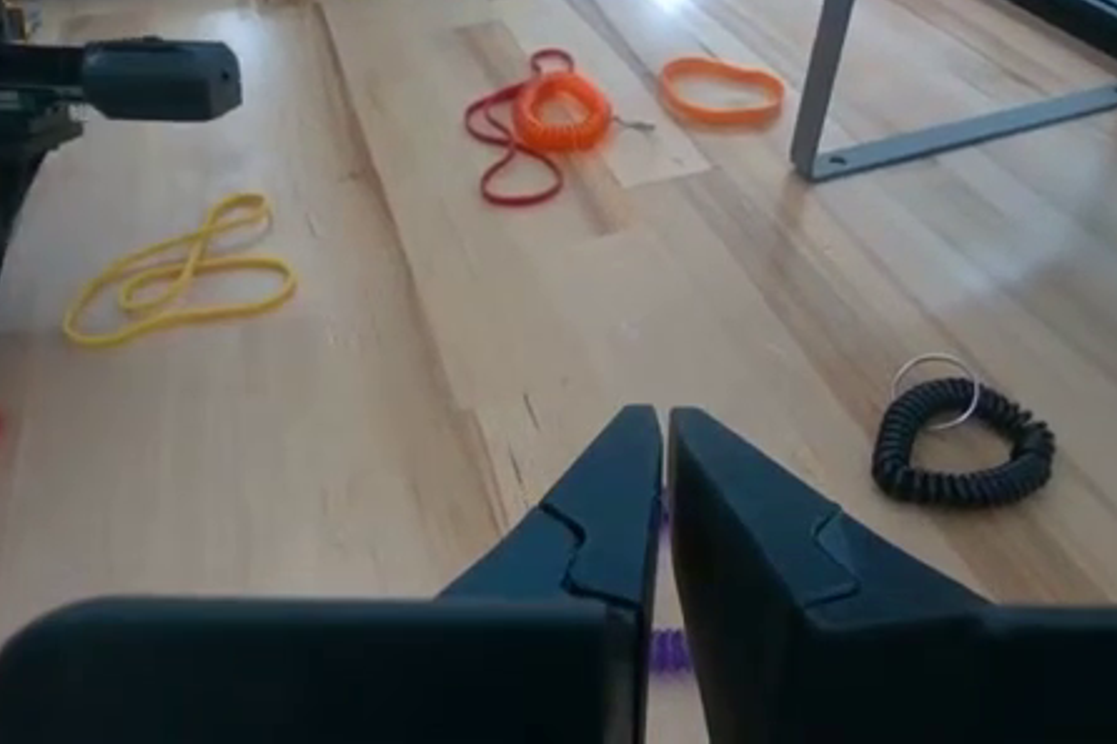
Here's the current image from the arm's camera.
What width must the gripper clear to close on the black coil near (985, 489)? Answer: 5.0 centimetres.
